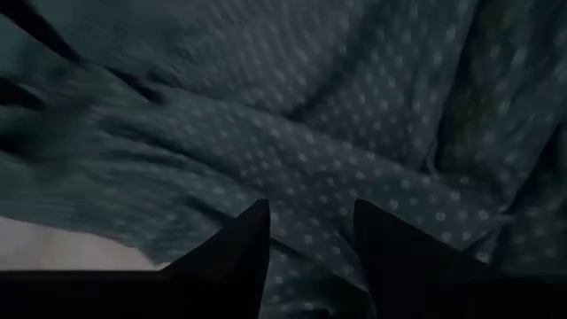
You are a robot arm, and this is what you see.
(1) What is the fingertip distance to the cloth @ <333, 102>? Use inches. Leave out the unit.
Solution: 3.6
